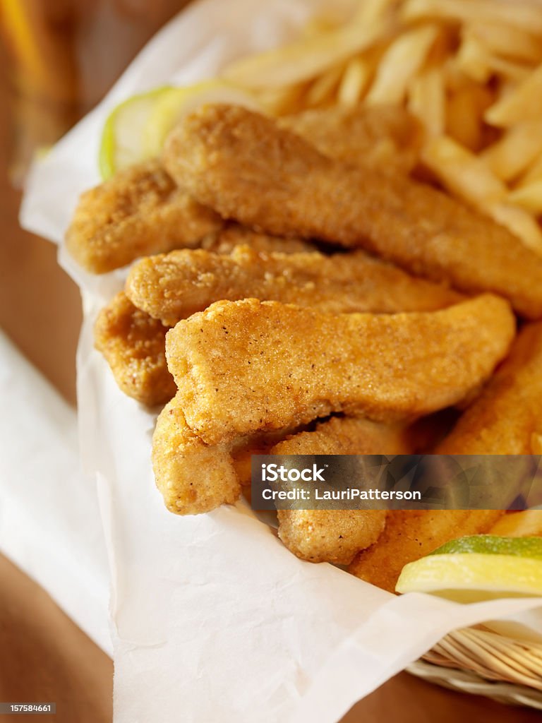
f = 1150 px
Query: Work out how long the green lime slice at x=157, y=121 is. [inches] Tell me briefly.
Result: Somewhere around 1.9 inches.
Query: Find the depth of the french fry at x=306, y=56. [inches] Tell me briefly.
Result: The camera is 15.5 inches from the french fry at x=306, y=56.
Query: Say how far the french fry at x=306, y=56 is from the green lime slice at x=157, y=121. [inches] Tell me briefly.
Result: Approximately 2.5 inches.
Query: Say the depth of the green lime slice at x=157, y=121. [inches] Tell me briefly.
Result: That's 14.4 inches.
